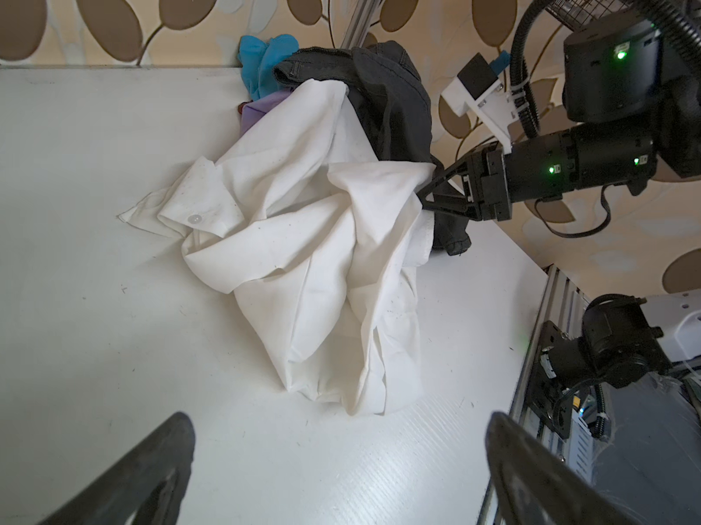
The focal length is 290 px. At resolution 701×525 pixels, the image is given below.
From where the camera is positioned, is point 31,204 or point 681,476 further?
point 681,476

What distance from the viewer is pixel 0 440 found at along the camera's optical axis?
0.187 metres

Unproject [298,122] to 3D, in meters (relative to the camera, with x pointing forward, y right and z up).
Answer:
(0.365, -0.066, 0.164)

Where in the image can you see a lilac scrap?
(260,108)

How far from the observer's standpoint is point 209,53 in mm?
516

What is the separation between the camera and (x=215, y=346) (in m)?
0.277

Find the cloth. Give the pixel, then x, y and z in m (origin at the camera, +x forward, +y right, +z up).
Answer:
[308,250], at (0.283, -0.041, 0.011)

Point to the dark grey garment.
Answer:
(395, 104)

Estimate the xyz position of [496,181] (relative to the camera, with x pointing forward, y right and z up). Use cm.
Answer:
(29.2, 14.3, 7.4)

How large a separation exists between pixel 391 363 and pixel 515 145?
0.238 m

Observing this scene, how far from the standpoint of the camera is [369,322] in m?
0.262

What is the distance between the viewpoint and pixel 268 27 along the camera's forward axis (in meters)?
0.565

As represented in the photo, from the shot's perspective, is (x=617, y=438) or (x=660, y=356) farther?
(x=617, y=438)

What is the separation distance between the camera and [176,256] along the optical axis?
306 millimetres

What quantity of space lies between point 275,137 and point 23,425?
325 mm

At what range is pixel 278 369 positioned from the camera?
0.264 metres

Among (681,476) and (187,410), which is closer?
(187,410)

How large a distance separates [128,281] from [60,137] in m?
0.192

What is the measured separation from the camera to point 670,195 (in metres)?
0.562

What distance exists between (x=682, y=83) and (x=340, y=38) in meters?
0.712
